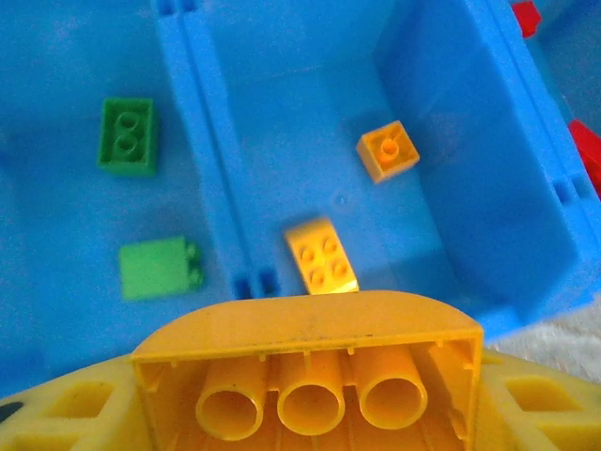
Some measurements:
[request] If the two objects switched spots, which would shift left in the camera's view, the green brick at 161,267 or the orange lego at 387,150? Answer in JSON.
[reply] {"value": "the orange lego"}
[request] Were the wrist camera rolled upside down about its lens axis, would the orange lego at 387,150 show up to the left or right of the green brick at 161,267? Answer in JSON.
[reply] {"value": "left"}
